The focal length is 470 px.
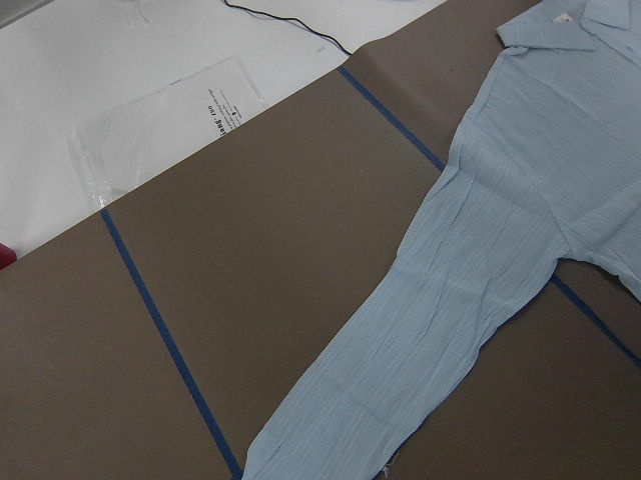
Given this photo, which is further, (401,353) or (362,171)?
(362,171)

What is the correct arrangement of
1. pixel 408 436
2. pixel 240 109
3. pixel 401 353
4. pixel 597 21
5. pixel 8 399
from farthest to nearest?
1. pixel 240 109
2. pixel 597 21
3. pixel 8 399
4. pixel 401 353
5. pixel 408 436

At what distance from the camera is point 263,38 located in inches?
35.40

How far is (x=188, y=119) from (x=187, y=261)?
0.349 metres

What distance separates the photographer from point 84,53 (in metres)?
0.944

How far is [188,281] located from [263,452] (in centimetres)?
22.0

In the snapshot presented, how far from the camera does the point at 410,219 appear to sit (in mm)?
574

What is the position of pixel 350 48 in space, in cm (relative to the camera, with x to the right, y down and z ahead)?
(5.3, -35.9, 85.8)

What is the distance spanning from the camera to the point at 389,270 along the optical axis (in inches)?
21.55

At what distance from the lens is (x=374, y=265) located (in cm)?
55.4

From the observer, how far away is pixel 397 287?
1.762ft

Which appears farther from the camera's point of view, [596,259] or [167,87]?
[167,87]

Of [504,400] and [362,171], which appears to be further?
[362,171]

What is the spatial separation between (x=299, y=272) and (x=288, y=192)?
0.115 meters

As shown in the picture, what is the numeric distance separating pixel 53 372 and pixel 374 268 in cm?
39.6

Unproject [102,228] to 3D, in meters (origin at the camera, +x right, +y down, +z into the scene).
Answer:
(-0.293, -0.019, 0.625)

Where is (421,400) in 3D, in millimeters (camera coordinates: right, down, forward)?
(104, 164, 482)

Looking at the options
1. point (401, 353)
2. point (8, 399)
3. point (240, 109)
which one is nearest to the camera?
point (401, 353)

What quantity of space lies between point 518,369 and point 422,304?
118mm

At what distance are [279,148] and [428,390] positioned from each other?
36.9 centimetres

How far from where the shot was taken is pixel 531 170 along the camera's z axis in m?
0.581

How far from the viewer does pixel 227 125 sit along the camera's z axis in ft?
2.662

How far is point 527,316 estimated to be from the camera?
0.507 metres
